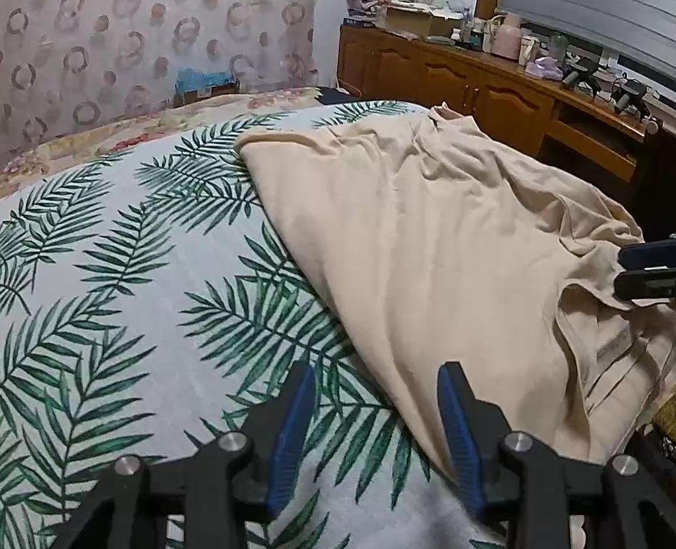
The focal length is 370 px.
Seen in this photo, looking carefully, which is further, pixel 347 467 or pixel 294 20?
pixel 294 20

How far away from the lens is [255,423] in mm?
87

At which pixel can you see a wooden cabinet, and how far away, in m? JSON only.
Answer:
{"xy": [472, 84], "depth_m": 1.356}

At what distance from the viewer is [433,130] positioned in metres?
0.360

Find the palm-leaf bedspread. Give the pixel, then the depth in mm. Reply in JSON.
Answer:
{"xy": [84, 299], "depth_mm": 199}

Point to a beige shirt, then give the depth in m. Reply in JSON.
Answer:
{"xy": [442, 251], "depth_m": 0.225}

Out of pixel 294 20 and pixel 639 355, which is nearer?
pixel 639 355

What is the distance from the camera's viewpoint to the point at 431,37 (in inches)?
59.23

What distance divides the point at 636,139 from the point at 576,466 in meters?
1.293

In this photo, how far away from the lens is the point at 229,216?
0.268 m

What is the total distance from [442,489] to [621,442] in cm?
11.4

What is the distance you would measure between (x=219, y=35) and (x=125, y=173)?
6.246 ft

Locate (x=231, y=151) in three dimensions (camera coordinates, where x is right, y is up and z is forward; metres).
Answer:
(-0.112, 0.126, 0.353)

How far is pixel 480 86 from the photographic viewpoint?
1.332 metres

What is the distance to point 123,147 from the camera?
3.386ft

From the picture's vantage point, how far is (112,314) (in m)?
0.192

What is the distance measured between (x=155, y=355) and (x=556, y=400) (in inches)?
7.85

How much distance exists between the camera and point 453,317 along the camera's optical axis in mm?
178

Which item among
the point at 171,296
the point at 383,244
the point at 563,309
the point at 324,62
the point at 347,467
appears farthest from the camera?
the point at 324,62

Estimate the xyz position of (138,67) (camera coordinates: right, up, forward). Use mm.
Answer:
(-1127, 1115, 1561)
